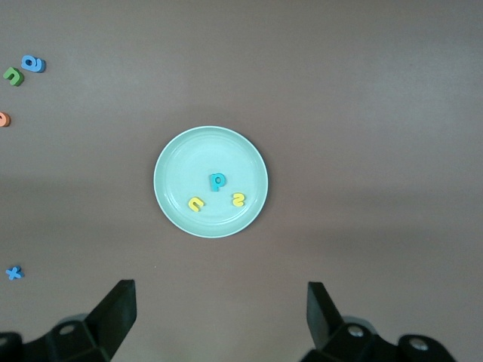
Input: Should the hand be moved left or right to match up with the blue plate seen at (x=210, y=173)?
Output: My answer: left.
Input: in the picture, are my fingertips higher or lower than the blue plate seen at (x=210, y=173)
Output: The fingertips are lower in the picture.
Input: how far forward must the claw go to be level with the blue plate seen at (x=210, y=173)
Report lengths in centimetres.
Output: About 36.6 cm.
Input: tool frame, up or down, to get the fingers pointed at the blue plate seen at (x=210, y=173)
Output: Move the gripper up.
